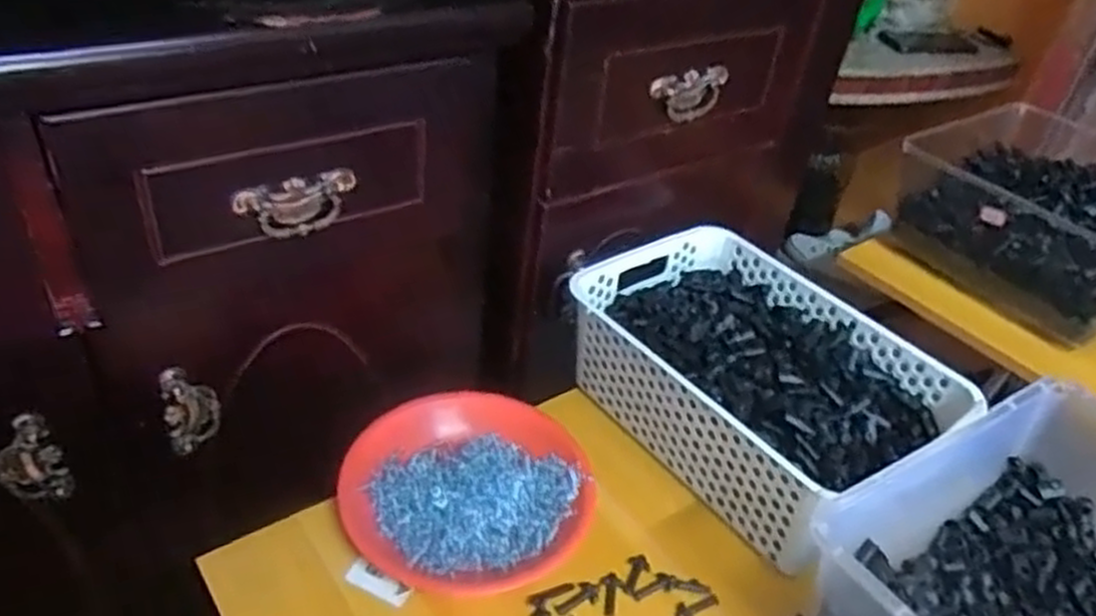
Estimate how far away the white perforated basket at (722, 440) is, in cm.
69.9
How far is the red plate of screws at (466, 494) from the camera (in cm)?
63.3
